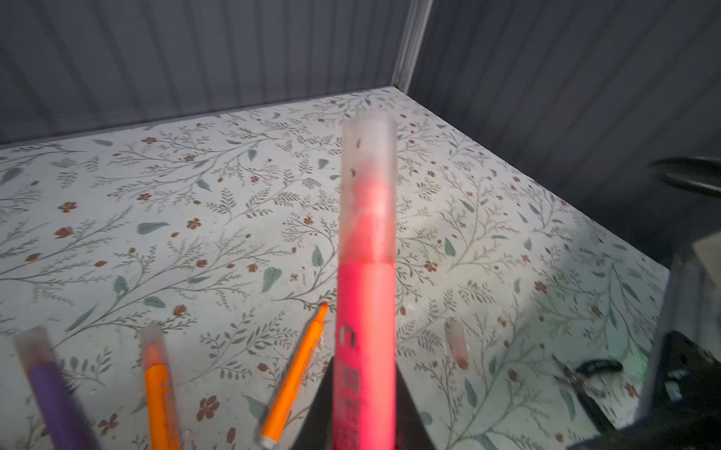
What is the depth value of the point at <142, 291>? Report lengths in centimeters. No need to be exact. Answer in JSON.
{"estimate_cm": 26}

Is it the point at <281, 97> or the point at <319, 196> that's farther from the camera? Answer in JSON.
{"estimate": "point at <281, 97>"}

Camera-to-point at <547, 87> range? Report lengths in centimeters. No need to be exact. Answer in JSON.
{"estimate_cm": 53}

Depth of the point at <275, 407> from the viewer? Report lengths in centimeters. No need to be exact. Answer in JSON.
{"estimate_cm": 21}

